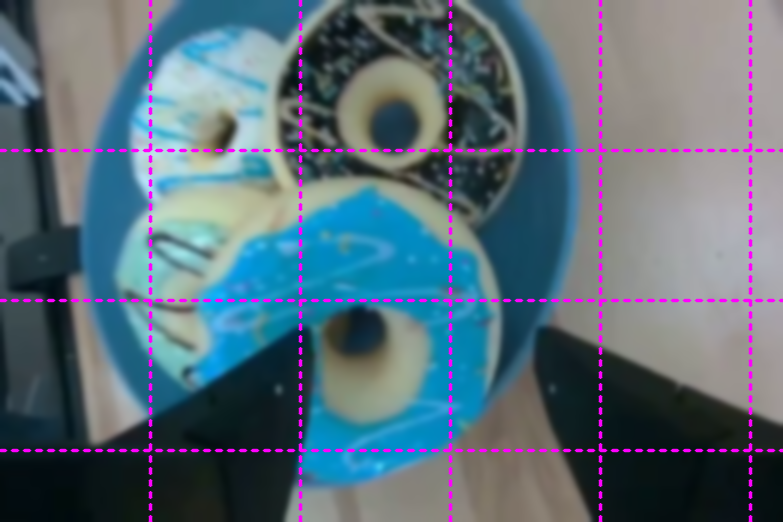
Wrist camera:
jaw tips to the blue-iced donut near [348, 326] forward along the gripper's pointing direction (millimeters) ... 13
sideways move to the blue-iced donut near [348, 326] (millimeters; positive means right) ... -19
